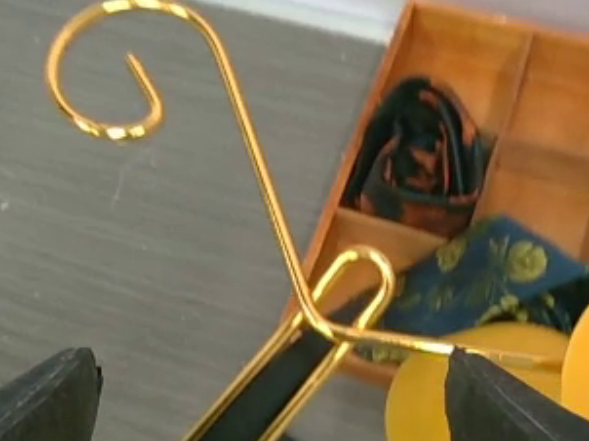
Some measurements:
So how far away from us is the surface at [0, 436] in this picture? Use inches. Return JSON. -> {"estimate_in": 3.9}
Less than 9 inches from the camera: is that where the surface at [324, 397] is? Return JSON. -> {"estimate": false}
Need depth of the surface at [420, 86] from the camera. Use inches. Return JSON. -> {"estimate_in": 18.6}
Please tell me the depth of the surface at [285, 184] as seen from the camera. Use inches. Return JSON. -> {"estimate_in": 21.4}
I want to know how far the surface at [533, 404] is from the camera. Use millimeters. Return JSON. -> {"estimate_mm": 110}
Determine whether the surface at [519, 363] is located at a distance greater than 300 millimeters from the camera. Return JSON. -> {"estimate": false}
